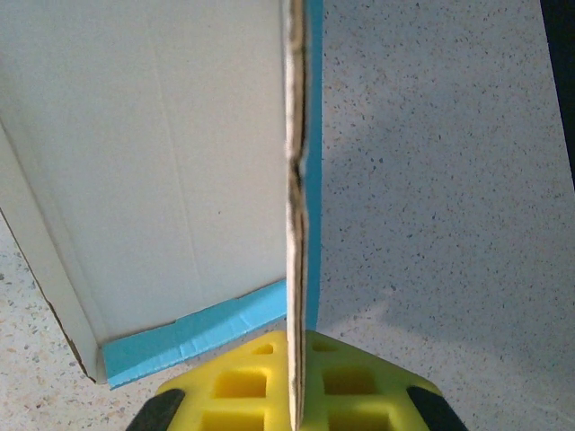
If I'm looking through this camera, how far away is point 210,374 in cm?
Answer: 6.9
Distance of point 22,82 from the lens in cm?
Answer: 17.9
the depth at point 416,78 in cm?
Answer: 29.5
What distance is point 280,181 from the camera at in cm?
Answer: 24.5
